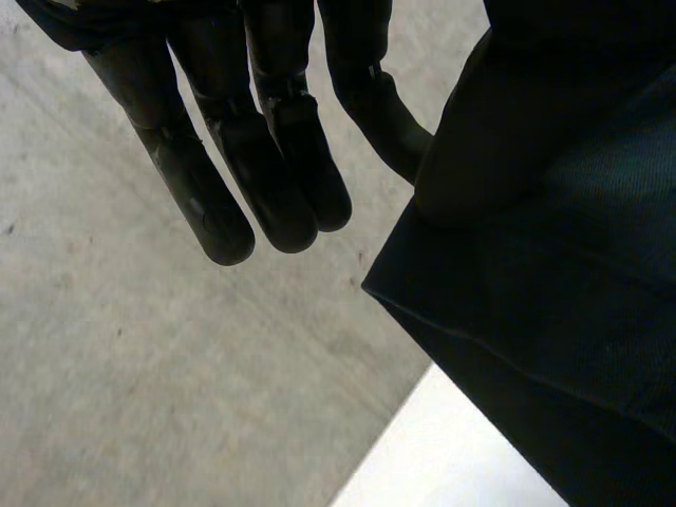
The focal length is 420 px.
The photo places the point at [457, 475] at a depth of thirteen inches.
The photo places the point at [170, 379] at a depth of nineteen inches.
The photo places the point at [204, 416] at a depth of nineteen inches.
